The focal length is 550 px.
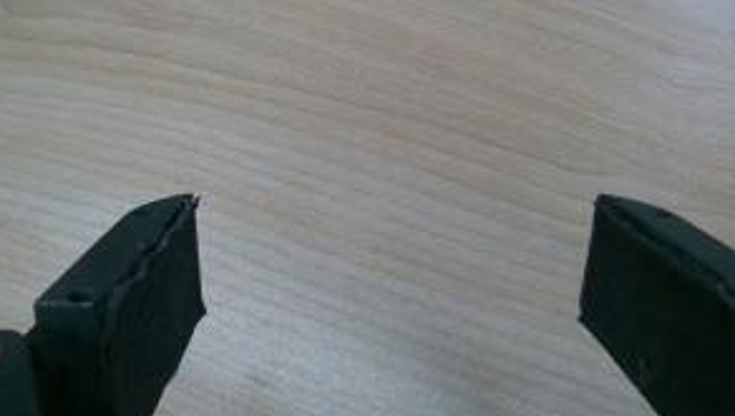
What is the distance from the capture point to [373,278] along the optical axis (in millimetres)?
149

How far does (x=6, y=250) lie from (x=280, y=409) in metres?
0.090

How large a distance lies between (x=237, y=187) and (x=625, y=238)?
0.363 feet

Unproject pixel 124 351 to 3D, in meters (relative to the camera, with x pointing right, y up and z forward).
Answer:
(-0.031, -0.018, 0.069)

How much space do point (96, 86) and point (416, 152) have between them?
110 millimetres

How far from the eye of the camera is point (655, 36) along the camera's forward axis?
204 millimetres

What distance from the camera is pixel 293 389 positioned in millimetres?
134

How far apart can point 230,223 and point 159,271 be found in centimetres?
7.8

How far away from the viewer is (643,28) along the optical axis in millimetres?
206

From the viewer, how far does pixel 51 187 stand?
6.28 inches

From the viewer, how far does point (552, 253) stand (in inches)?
6.13

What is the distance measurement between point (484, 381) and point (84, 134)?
0.460 feet

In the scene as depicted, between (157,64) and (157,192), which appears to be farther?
(157,64)

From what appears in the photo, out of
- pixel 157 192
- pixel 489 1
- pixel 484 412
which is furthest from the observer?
pixel 489 1

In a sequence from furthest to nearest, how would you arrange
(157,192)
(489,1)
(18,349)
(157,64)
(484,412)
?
(489,1), (157,64), (157,192), (484,412), (18,349)

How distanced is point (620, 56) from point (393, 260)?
0.117m

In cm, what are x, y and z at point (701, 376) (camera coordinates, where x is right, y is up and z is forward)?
(4.2, -2.1, 7.1)

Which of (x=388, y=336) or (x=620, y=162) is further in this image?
(x=620, y=162)

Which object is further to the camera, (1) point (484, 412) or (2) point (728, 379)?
(1) point (484, 412)

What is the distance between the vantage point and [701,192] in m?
0.168

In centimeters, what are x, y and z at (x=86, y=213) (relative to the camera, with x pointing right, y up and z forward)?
(-8.2, -0.2, 15.6)

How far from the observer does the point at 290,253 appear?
0.152m

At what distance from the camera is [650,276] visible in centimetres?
7.9
